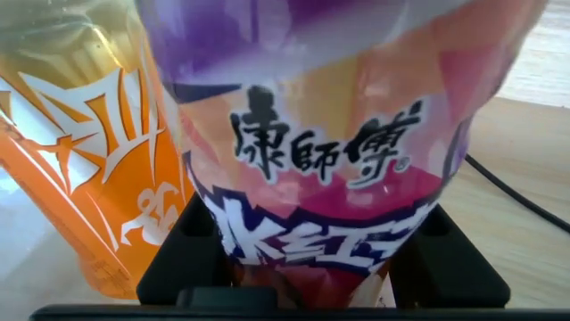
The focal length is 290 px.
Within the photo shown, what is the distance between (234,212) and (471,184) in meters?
0.227

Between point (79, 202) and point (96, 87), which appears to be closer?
point (96, 87)

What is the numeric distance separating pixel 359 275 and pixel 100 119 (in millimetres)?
89

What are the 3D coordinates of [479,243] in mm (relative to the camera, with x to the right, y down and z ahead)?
(125, 54, 189)

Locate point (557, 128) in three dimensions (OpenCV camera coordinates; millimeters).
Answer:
(258, -30, 279)

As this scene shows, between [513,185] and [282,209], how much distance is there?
245mm

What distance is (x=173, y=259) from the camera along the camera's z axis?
0.075 metres

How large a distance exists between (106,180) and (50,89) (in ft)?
0.122

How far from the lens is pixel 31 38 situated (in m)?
0.070

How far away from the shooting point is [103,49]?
8.1cm

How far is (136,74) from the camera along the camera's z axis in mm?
94

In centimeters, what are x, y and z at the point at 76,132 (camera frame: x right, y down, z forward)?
(-6.3, -0.9, 8.9)

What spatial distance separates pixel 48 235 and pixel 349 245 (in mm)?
177

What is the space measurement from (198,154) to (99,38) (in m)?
0.052

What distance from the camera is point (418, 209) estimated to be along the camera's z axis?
2.38 inches

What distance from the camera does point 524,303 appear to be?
0.164m

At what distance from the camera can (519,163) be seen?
245mm

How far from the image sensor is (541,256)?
0.183 meters

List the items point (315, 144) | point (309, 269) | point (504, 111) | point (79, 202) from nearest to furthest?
point (315, 144) → point (309, 269) → point (79, 202) → point (504, 111)

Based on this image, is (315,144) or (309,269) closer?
(315,144)

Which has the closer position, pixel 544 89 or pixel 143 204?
pixel 143 204

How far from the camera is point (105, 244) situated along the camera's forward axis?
12.5cm

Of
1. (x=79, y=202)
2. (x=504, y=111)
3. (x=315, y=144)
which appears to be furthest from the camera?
(x=504, y=111)
